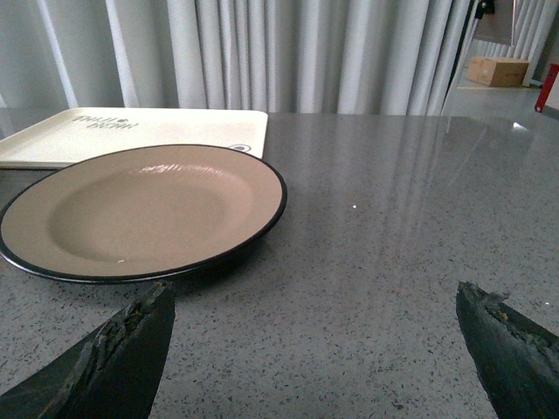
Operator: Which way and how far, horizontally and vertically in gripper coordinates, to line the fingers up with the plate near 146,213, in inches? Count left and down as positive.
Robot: (5.3, 3.7)
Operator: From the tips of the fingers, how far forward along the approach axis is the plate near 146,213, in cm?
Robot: 20.7
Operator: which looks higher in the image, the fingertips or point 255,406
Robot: the fingertips
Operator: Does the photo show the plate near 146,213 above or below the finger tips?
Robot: above
